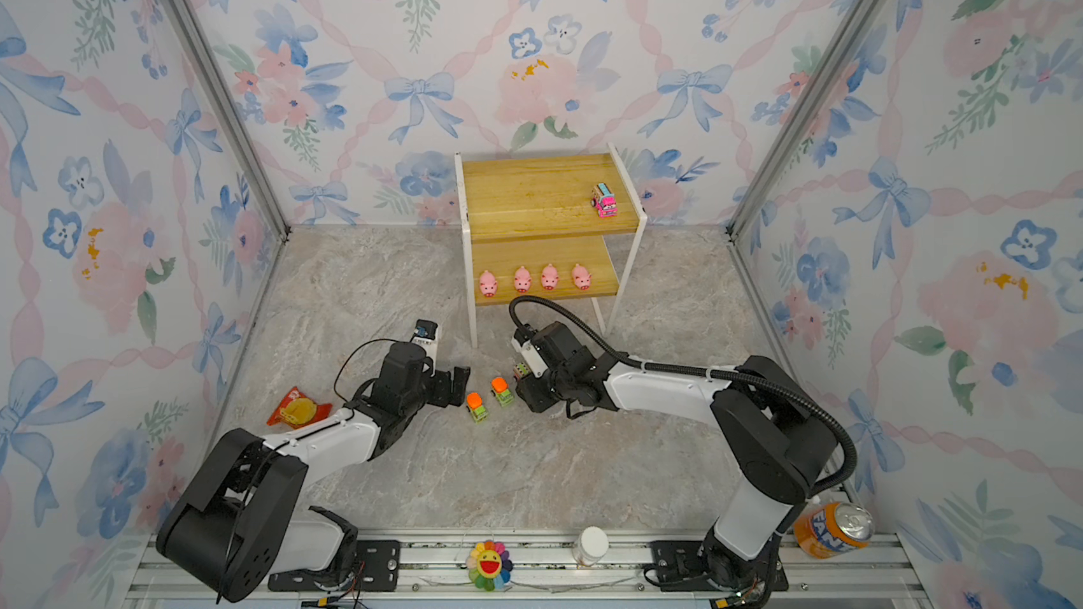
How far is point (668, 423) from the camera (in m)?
0.904
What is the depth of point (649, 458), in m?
0.868
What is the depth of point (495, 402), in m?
0.927
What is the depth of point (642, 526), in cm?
79.7
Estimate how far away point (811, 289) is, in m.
0.986
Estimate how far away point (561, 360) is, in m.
0.732
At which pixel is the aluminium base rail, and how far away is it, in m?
(787, 587), 0.732 m
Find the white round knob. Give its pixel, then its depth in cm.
(592, 544), 70.8 cm
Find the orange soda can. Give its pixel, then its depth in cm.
(835, 528), 69.4 cm
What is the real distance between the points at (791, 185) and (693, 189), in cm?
20.2
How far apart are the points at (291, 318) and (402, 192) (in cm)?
39.6
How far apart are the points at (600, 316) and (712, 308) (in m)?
0.260
